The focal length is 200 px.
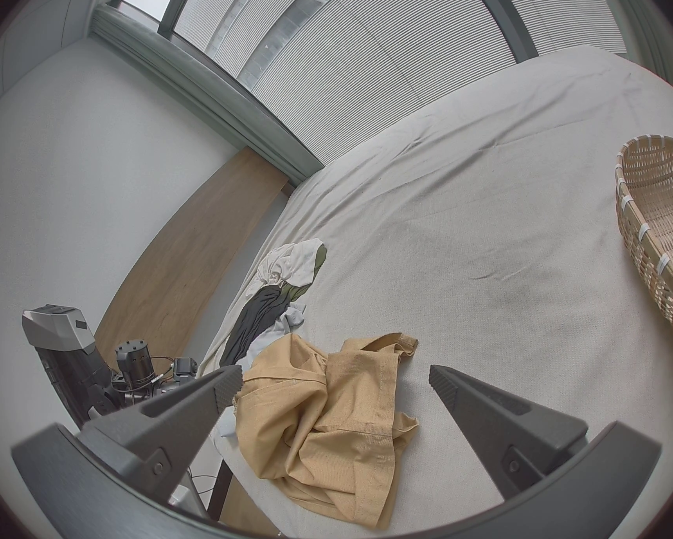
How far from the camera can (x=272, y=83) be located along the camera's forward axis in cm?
92.2

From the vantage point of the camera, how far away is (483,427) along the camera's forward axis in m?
0.050

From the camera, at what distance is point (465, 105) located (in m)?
0.500

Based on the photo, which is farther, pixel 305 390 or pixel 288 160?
pixel 288 160

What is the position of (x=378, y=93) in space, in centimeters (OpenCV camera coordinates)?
(22.5, -94.1, 86.2)

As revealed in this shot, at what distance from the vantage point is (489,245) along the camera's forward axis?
0.247 m

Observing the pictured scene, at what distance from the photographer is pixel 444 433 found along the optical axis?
0.546 ft

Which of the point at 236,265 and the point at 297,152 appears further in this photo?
the point at 297,152

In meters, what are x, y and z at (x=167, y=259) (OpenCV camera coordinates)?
(-0.794, -0.047, 0.783)

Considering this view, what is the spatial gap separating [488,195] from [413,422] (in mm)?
359

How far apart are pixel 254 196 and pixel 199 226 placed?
39.8 centimetres

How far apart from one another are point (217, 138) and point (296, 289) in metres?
1.325

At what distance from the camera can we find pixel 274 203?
133.3 cm

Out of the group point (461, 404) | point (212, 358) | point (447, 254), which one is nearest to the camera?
point (461, 404)

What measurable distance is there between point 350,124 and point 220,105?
2.711ft

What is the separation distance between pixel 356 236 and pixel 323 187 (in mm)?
550

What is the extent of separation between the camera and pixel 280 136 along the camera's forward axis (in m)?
1.106

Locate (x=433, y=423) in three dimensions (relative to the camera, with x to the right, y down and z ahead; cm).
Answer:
(10.9, 17.3, 18.1)

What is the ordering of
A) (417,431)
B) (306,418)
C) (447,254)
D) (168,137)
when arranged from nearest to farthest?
1. (417,431)
2. (306,418)
3. (447,254)
4. (168,137)

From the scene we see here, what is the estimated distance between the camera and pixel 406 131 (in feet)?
2.286

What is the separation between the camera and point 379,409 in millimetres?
183

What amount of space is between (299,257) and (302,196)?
0.647 m
